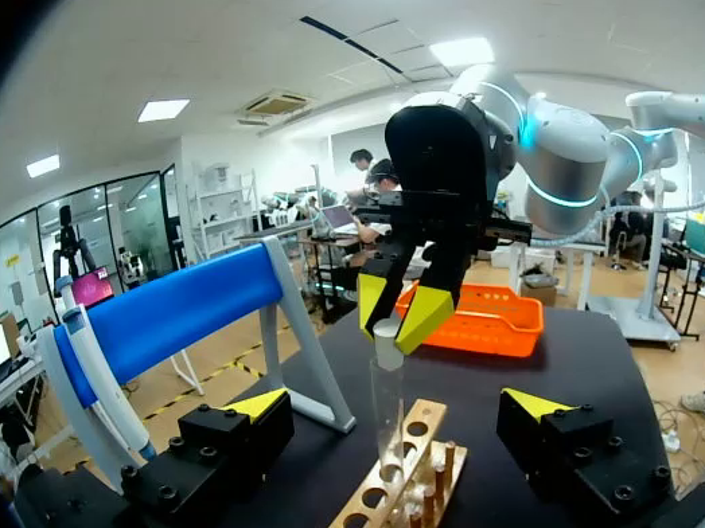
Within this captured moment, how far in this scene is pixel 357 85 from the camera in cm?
346.1

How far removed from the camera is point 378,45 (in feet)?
7.46

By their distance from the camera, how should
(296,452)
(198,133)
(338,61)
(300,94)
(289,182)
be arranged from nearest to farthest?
(296,452), (338,61), (300,94), (198,133), (289,182)

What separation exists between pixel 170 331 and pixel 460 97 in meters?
0.30

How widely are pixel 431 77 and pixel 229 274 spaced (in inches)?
158.37

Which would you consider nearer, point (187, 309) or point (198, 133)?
point (187, 309)

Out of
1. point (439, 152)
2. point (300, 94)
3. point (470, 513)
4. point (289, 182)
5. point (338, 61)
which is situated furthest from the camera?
point (289, 182)

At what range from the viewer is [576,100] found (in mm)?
2802

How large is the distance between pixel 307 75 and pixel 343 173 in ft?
11.52

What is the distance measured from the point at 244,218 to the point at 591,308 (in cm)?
496.0

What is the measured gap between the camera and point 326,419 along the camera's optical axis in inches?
14.48

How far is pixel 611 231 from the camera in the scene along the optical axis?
3.06 metres

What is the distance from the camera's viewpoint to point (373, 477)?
0.643 feet

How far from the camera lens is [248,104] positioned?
11.481ft

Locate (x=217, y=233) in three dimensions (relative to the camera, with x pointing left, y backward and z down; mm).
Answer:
(2247, -4345, -540)

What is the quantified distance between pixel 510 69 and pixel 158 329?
4.03 m

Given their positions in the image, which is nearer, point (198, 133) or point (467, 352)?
point (467, 352)

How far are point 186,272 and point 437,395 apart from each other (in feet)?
1.27

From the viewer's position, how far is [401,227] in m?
0.21

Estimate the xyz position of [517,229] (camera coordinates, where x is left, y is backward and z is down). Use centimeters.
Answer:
(-10.5, -16.2, -2.5)

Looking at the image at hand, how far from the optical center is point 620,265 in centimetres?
280.5

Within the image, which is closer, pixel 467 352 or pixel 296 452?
pixel 296 452

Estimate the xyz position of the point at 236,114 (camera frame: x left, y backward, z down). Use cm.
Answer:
(189.7, -380.9, -236.1)
